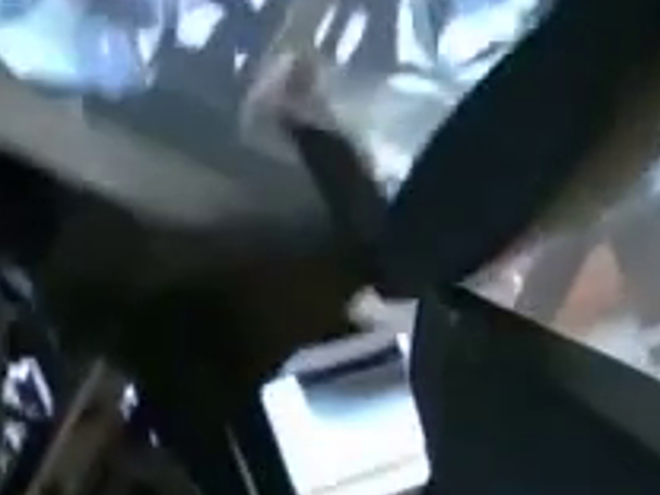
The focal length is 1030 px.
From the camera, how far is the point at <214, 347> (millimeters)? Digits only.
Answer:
228
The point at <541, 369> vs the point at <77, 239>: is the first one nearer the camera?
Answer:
Yep.
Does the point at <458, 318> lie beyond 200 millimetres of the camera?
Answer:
Nope.
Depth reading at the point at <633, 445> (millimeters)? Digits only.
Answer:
75
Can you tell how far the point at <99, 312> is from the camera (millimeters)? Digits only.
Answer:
227
